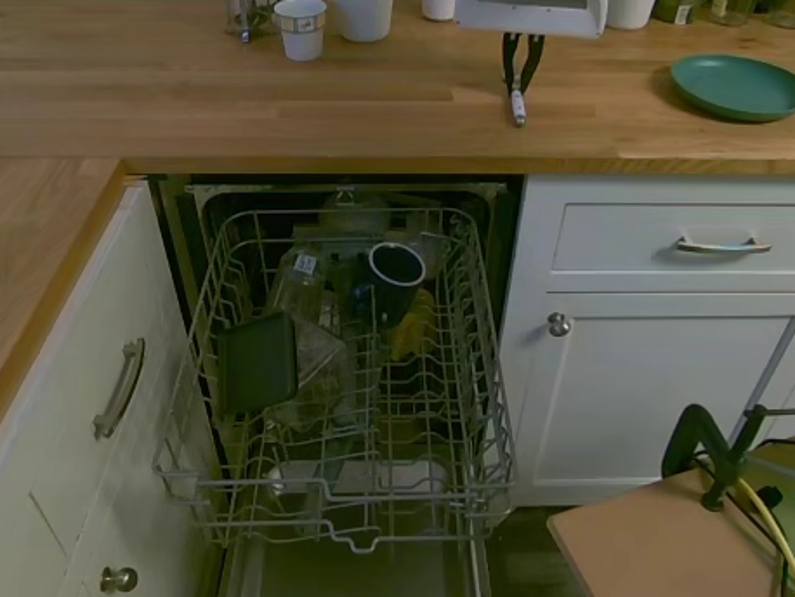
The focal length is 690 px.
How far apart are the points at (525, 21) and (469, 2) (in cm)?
7.8
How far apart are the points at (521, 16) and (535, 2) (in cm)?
2.4
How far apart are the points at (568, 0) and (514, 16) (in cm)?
7.0
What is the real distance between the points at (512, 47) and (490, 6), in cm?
7.0
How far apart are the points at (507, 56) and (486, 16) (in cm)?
6.8
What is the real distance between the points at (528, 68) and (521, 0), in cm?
9.9
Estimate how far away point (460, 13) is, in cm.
91.5
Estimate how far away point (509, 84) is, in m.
0.98
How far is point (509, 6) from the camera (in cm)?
90.1
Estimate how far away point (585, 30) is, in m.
0.91
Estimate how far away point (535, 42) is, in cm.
93.4
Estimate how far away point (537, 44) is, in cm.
93.5
